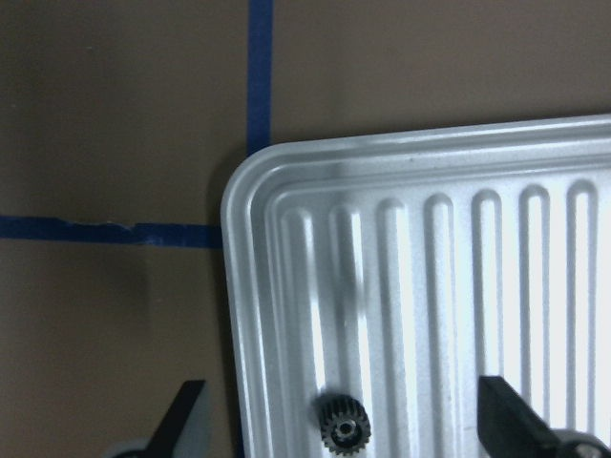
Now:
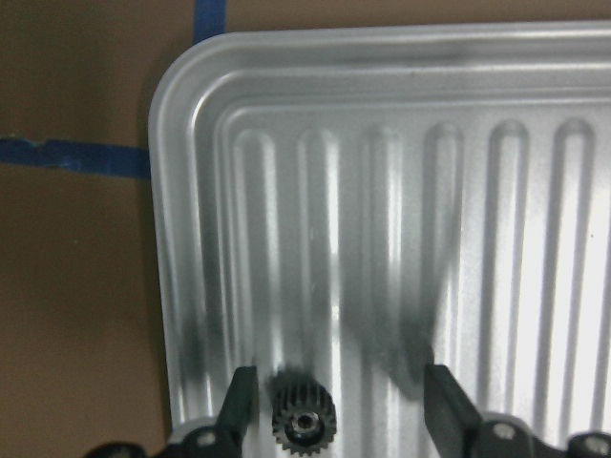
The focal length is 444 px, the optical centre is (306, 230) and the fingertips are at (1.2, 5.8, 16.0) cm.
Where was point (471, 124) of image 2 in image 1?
[457, 193]
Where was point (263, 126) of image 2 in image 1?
[302, 204]
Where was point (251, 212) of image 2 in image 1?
[296, 268]
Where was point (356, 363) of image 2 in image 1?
[382, 379]
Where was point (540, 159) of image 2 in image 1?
[511, 216]
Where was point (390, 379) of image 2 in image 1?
[409, 390]
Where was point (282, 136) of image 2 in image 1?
[316, 211]
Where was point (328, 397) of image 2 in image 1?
[362, 407]
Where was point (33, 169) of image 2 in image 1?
[126, 247]
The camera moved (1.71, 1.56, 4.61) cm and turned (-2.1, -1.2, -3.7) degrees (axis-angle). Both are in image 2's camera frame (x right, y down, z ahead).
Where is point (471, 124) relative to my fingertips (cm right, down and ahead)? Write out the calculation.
Same point in image 1: (457, 193)
Lens distortion: small
Corrected for the turn = (457, 193) rotated by (2.1, 1.2, 3.7) degrees = (471, 186)
Disparity in y = 186 − 124 = 62 px
Pixels from centre = 186 − 230 = -44 px
Depth = (focal length × move down − pixels from centre × move ahead) ÷ disparity = (444 × 1.56 − (-44) × 4.61) ÷ 62 = (692.64 − (-202.84)) ÷ 62 = 895.48 ÷ 62 = 14.4 cm
Right of the camera = (x − centre x) × depth ÷ focal length = (471 − 306) × 14.4 ÷ 444 = 5.4 cm
Down from the camera = (y − centre y) × depth ÷ focal length = (124 − 230) × 14.4 ÷ 444 = -3.4 cm
From the fingertips = (right, down, depth) − fingertips = (5.4, -3.4, 14.4) − (1.2, 5.8, 16.0) = (4.2, -9.2, -1.6) cm
If I closed now, would that point be between the fingertips? no
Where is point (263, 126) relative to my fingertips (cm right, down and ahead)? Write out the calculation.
Same point in image 1: (302, 204)
Lens distortion: small
Corrected for the turn = (302, 204) rotated by (2.1, 1.2, 3.7) degrees = (314, 188)
Disparity in y = 188 − 126 = 62 px
Pixels from centre = 188 − 230 = -42 px
Depth = (focal length × move down − pixels from centre × move ahead) ÷ disparity = (444 × 1.56 − (-42) × 4.61) ÷ 62 = (692.64 − (-193.62)) ÷ 62 = 886.26 ÷ 62 = 14.3 cm
Right of the camera = (x − centre x) × depth ÷ focal length = (263 − 306) × 14.3 ÷ 444 = -1.4 cm
Down from the camera = (y − centre y) × depth ÷ focal length = (126 − 230) × 14.3 ÷ 444 = -3.3 cm
From the fingertips = (right, down, depth) − fingertips = (-1.4, -3.3, 14.3) − (1.2, 5.8, 16.0) = (-2.6, -9.1, -1.7) cm
If I closed now, would that point be between the fingertips? no
